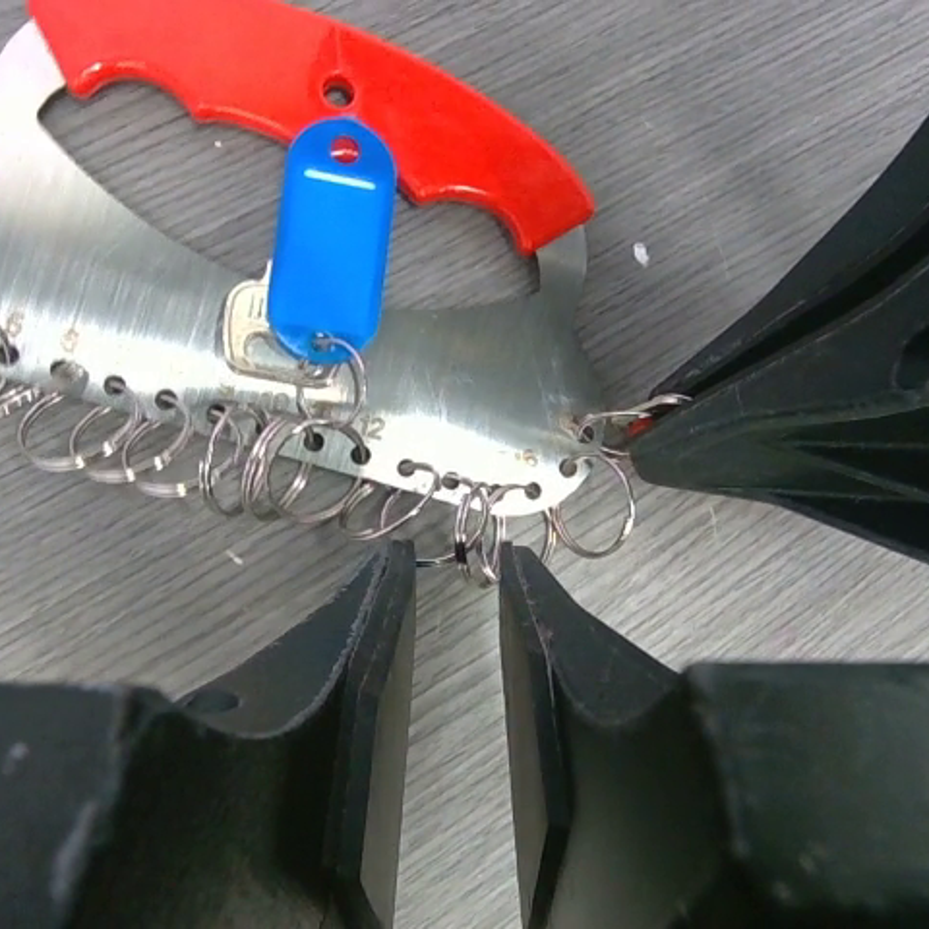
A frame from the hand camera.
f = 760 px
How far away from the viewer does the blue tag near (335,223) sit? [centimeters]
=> 15 centimeters
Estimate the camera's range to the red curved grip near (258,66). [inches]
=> 6 inches
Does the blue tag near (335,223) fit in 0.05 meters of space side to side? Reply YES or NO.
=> YES
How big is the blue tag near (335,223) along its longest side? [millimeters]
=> 50 millimeters
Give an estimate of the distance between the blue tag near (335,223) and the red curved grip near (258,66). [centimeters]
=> 4 centimeters
